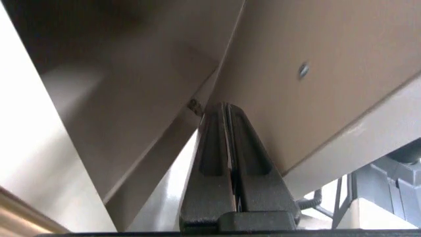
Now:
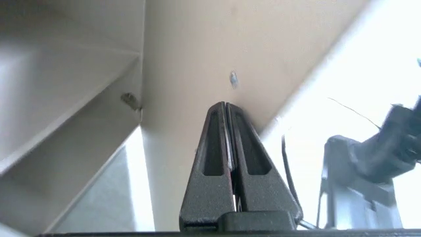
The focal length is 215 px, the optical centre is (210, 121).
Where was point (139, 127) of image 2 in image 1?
[196, 131]
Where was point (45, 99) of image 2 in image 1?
[149, 106]
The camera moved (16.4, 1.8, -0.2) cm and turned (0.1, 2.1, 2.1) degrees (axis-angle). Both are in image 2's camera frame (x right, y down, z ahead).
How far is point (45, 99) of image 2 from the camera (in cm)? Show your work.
Match in image 1: (149, 106)
Lens distortion: small
Corrected for the turn = (149, 106) rotated by (-0.1, -2.1, -2.1) degrees = (140, 109)
Disparity in x = 140 - 45 = 95 px
Pixels from centre = 140 - 210 = -70 px
Depth = (focal length * move right - pixels from centre * move ahead) / disparity = (215 * 16.4 - (-70) * (-0.2)) / 95 = (3526 - 14) / 95 = 3512 / 95 = 37.0 cm
